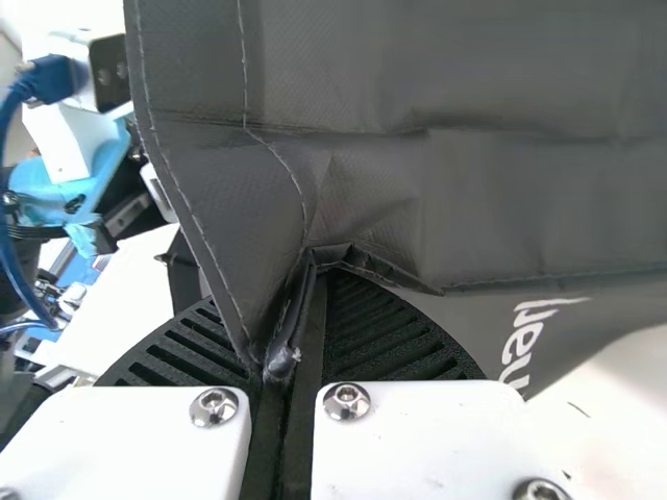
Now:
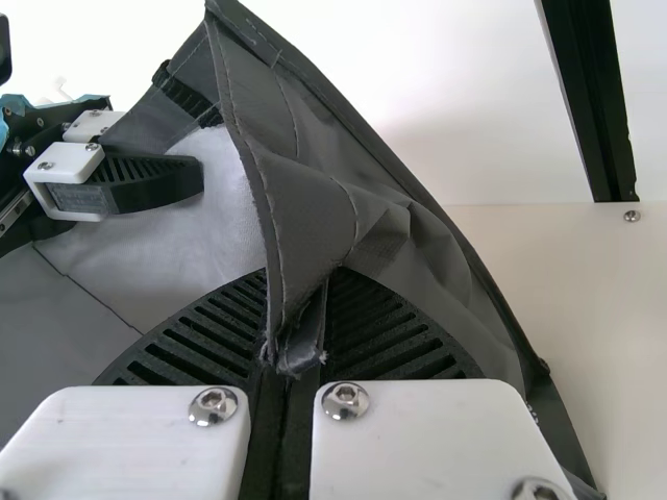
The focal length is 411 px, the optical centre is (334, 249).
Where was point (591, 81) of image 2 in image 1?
out of view
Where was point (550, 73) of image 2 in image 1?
out of view
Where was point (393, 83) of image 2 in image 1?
out of view
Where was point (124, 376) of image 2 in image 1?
on the gripper
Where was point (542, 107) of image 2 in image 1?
out of view
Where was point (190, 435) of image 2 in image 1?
on the gripper
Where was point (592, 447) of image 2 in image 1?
out of view
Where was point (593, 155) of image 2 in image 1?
out of view
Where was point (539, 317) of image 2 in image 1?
out of view
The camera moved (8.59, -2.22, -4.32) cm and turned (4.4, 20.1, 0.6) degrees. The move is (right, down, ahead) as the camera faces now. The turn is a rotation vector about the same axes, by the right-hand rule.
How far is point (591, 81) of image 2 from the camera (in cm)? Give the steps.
In image 1: out of view, so can't triangulate
Depth by eye ≈ 32.4 cm
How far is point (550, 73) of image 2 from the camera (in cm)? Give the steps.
In image 1: out of view, so can't triangulate
Depth by eye ≈ 33.5 cm
